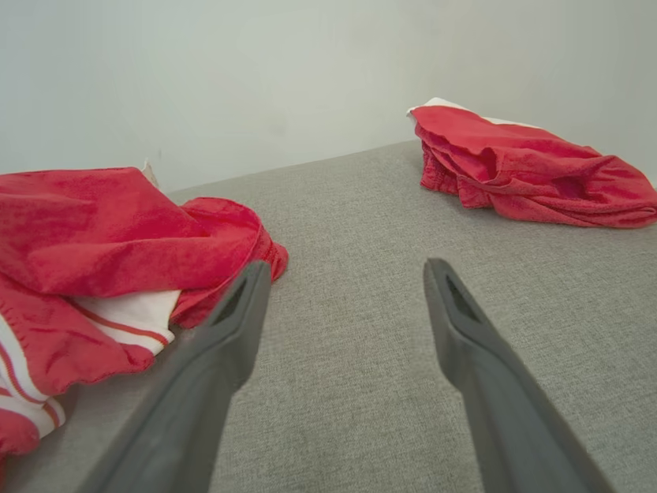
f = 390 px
Where along the depth axis is the surface at (649, 115), counting from the camera in centimetres? Format: JSON
Answer: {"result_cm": 67.2}
Does the surface at (210, 272) lie farther from the camera than the surface at (360, 197)? Format: JSON
Answer: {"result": false}
How much distance lies between the surface at (360, 197) and the surface at (210, 272), point to point in centimetres? Format: JSON
Answer: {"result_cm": 15.9}
